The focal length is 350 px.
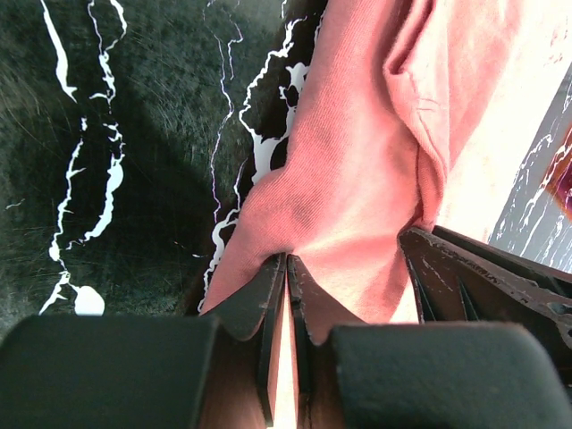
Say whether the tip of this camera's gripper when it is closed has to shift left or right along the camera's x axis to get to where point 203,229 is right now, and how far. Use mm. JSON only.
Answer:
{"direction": "left", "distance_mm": 28}

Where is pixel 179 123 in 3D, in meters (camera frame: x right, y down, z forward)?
(-0.033, -0.029, 0.107)

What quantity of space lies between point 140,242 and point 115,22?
64mm

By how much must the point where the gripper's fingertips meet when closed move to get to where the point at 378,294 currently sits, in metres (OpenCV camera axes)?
(0.053, 0.024, 0.045)

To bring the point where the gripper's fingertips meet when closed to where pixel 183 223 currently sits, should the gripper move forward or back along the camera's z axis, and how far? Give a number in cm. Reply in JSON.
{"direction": "back", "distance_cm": 2.9}

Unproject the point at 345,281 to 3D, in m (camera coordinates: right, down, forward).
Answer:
(0.029, 0.032, 0.174)

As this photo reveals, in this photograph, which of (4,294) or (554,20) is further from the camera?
(554,20)

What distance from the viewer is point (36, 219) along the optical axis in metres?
0.094

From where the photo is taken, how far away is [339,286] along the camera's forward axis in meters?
0.173

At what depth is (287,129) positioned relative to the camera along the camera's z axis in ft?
0.431

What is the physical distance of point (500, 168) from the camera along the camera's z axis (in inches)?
9.15

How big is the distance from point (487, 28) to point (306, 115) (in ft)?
0.346

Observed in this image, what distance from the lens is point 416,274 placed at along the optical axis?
0.559 feet

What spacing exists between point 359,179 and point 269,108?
4.5 centimetres

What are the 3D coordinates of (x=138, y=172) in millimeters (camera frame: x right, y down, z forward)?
(-45, -14, 105)

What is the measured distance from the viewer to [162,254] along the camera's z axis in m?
0.120

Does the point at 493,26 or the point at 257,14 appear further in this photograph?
the point at 493,26

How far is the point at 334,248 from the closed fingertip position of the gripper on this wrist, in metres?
0.025

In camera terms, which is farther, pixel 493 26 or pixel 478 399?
pixel 493 26

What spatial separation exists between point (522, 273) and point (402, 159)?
0.237 ft

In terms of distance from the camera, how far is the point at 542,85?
0.749 feet

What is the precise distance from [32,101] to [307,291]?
0.085 meters

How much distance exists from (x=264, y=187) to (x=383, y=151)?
0.054m

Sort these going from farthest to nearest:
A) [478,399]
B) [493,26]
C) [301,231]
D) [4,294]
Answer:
[493,26]
[301,231]
[4,294]
[478,399]

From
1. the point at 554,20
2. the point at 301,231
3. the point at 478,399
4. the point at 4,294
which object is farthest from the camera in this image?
the point at 554,20

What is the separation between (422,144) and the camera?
0.449 feet

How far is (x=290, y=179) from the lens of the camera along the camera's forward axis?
0.404 feet
